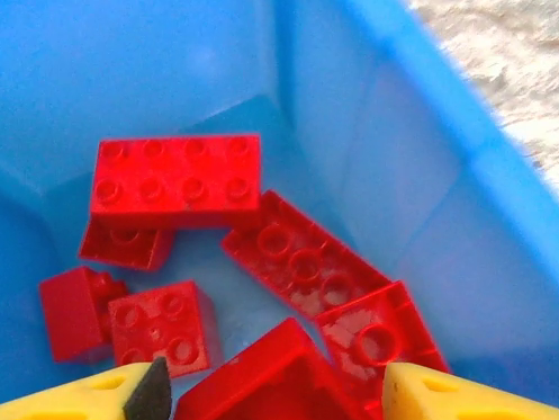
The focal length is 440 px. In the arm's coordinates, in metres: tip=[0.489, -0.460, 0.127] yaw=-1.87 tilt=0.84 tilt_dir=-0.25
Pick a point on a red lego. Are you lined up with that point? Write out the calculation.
Red lego: at (283, 418)
Spot straight below the gripper: (272, 387)
Error right in the picture ≈ 0.003 m
Error up in the picture ≈ -0.005 m
Picture right, in the arm's axes = (cos(yaw), sin(yaw)) = (cos(-1.87), sin(-1.87)) = (-0.295, -0.956)
Picture up, in the arm's axes = (-sin(yaw), cos(yaw)) = (0.956, -0.295)
Move = error right · picture right + error up · picture up = 0.003 · (-0.295, -0.956) + (-0.005) · (0.956, -0.295) = (-0.006, -0.001) m
New position = tip + move = (0.489, -0.460) + (-0.006, -0.001) = (0.483, -0.461) m
Distance to move = √((-0.006)² + (-0.001)²) = 0.006 m
Lined up (within 0.02 m)? 0.006 < 0.02, so yes
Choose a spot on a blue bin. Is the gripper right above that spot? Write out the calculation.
Blue bin: at (407, 141)
Spot straight below the gripper: (272, 387)
Error right in the picture ≈ 0.035 m
Error up in the picture ≈ 0.060 m
Picture right, in the arm's axes = (cos(yaw), sin(yaw)) = (cos(-1.87), sin(-1.87)) = (-0.295, -0.956)
Picture up, in the arm's axes = (-sin(yaw), cos(yaw)) = (0.956, -0.295)
Move = error right · picture right + error up · picture up = 0.035 · (-0.295, -0.956) + 0.060 · (0.956, -0.295) = (0.047, -0.051) m
New position = tip + move = (0.489, -0.460) + (0.047, -0.051) = (0.536, -0.511) m
Distance to move = √(0.047² + (-0.051)²) = 0.069 m
Lined up (within 0.02 m)? 0.069 ≥ 0.02, so no
